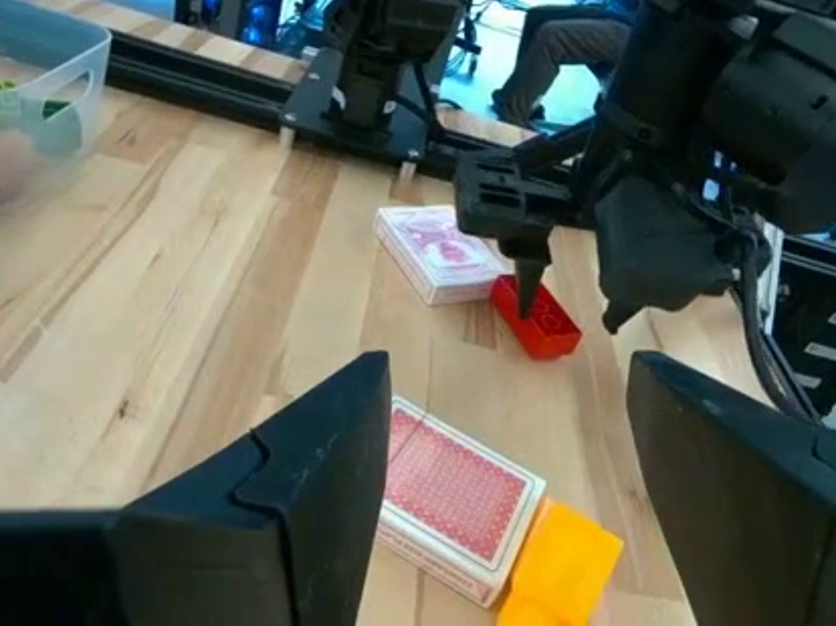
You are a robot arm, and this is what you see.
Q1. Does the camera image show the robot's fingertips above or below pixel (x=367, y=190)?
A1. In the camera image, the robot's fingertips are below pixel (x=367, y=190).

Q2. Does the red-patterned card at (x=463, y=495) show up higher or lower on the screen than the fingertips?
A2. In the image, the red-patterned card at (x=463, y=495) appears lower than the fingertips.

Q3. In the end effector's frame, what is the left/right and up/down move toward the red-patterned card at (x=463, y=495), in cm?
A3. Move 0.9 centimetres left and 14.7 centimetres down.

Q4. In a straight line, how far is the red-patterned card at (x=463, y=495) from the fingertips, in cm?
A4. 21.1 centimetres away.

